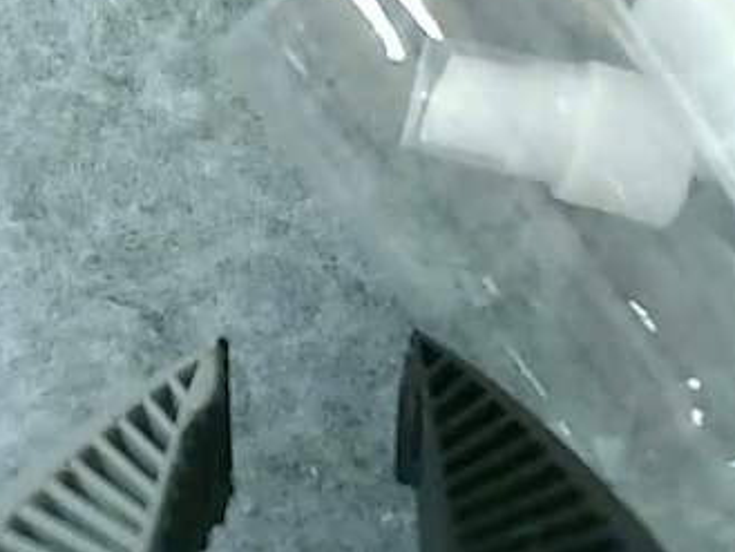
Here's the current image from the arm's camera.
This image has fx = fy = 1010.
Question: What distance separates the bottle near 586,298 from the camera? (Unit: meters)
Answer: Roughly 0.149 meters from the viewpoint.

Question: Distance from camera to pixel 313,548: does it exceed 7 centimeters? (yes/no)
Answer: yes

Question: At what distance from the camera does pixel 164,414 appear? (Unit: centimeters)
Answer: Roughly 11.5 centimeters.

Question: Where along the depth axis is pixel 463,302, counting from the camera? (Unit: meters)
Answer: I'd say 0.151 meters.

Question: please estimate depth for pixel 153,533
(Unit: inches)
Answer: 3.8 inches from the camera.

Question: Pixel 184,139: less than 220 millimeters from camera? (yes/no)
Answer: yes

